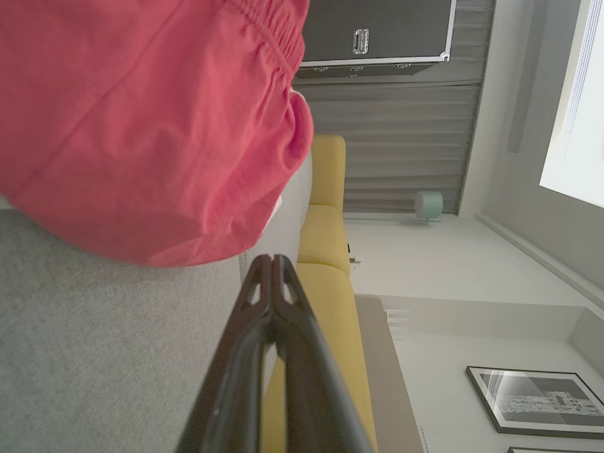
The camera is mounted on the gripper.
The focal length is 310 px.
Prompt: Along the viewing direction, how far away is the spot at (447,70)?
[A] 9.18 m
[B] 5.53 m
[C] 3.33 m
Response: C

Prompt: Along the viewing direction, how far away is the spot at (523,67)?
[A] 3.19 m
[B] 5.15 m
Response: A

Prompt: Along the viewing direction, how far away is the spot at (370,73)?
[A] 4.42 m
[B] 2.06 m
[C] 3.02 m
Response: C

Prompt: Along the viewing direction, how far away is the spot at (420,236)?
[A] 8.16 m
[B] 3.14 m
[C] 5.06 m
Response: B

